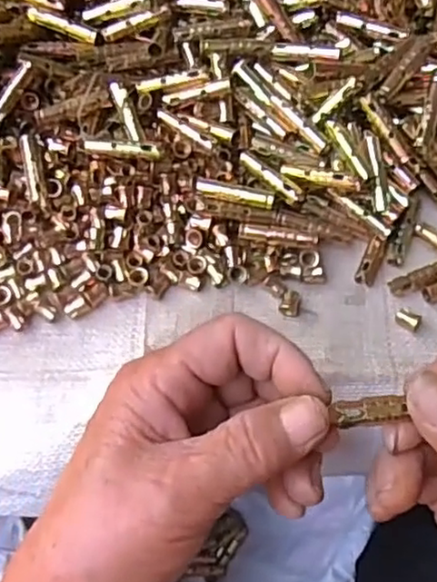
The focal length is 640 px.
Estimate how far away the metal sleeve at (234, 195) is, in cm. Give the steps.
Edges: (195, 186), (274, 201)
True size: about 4.0 cm
Size in the image = sqrt((274 - 195)^2 + (201 - 186)^2) = 80 px
Depth = focal length * true size / size in the image = 640 * 4.0 / 80 = 32.0 cm
